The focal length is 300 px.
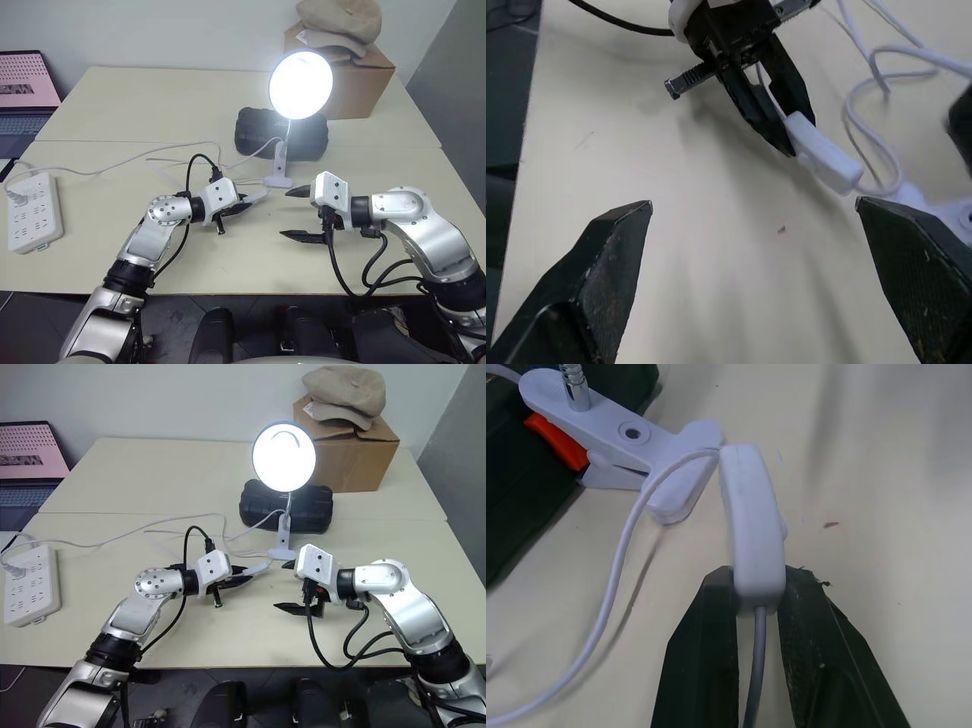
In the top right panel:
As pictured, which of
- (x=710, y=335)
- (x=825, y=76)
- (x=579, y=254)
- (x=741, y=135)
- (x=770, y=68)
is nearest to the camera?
(x=579, y=254)

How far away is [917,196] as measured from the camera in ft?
0.657

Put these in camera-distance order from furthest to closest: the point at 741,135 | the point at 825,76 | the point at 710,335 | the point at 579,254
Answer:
the point at 825,76 → the point at 741,135 → the point at 710,335 → the point at 579,254

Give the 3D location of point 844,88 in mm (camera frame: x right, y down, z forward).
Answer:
(109, -86, 273)

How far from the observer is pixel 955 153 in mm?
248

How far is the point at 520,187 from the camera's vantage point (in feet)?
0.641

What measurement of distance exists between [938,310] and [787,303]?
122 mm

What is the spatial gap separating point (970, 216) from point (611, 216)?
0.211 m

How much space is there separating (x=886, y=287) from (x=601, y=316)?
0.075 metres

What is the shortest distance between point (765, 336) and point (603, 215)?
128 mm

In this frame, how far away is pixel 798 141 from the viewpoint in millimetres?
174

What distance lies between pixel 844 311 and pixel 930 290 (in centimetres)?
12.6

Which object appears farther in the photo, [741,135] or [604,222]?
[741,135]

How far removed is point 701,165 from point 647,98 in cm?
7.6

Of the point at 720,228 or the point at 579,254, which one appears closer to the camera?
the point at 579,254

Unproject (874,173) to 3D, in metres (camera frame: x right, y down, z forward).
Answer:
(0.114, -0.006, 0.229)

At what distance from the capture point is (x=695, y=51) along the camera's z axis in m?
0.189

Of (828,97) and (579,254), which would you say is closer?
(579,254)

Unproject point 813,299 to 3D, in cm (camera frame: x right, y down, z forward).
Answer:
(5.3, 7.1, 17.9)

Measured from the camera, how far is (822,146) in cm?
17.0

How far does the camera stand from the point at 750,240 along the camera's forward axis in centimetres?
19.4

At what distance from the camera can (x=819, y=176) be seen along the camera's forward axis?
0.178 m

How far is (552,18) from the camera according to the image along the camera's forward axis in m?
0.267
